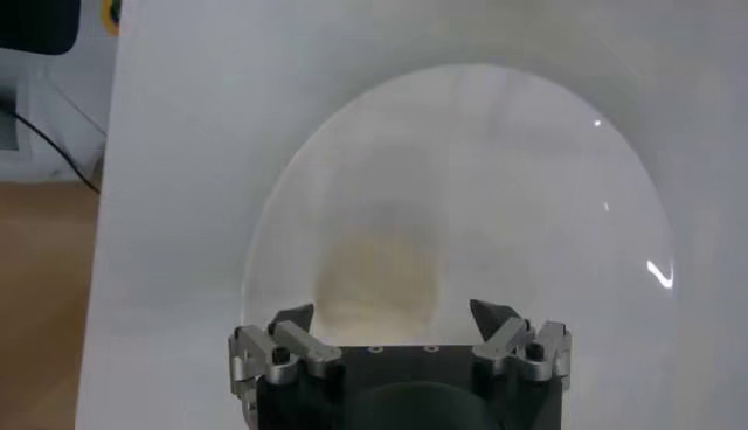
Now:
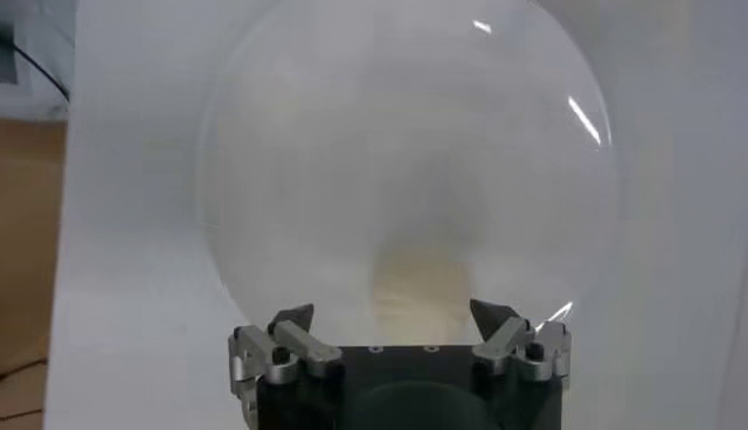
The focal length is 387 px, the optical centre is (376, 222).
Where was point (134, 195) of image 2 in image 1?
[166, 324]
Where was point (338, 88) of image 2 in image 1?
[384, 196]
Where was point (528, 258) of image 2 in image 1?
[584, 360]
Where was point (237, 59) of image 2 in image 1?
[282, 178]
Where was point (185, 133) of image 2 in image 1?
[221, 253]
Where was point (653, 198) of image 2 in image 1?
[705, 283]
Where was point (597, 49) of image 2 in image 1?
[641, 137]
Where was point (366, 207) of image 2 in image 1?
[415, 319]
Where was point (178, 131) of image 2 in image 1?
[214, 251]
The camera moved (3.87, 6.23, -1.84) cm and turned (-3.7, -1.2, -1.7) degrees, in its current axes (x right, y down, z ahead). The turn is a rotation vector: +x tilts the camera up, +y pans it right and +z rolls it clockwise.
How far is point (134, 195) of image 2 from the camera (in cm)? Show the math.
In image 1: (166, 324)
Lens distortion: small
Without the rotation = (166, 324) rotated by (3.7, 1.2, 1.7) degrees = (177, 291)
Shift in y = 291 - 195 = 96 px
Pixels from centre = 291 - 222 = 69 px
Depth = (focal length · move down - pixels from centre · move ahead) / shift = (387 · 6.23 - 69 · (-1.84)) / 96 = (2411.01 - (-126.96)) / 96 = 2537.97 / 96 = 26.4 cm
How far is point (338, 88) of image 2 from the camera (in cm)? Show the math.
In image 1: (384, 196)
Lens distortion: small
Without the rotation = (384, 196) rotated by (3.7, 1.2, 1.7) degrees = (393, 171)
Shift in y = 171 - 88 = 83 px
Pixels from centre = 171 - 222 = -51 px
Depth = (focal length · move down - pixels from centre · move ahead) / shift = (387 · 6.23 - (-51) · (-1.84)) / 83 = (2411.01 - 93.84) / 83 = 2317.17 / 83 = 27.9 cm
